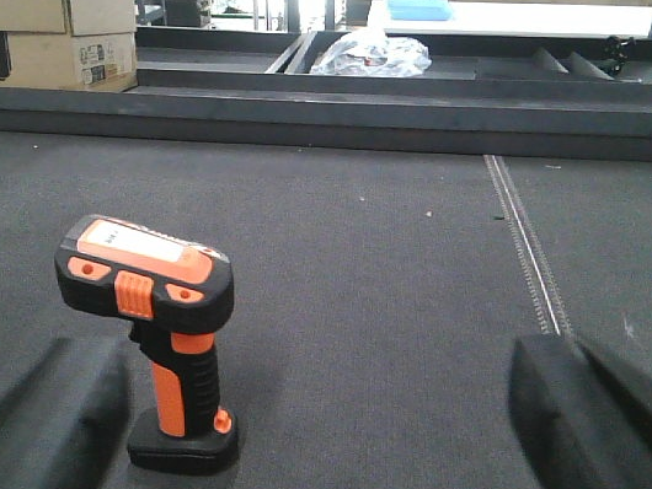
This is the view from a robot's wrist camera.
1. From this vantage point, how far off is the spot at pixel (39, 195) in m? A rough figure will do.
0.83m
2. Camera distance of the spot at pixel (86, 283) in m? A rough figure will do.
0.36m
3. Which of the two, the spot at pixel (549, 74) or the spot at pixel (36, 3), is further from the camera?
the spot at pixel (549, 74)
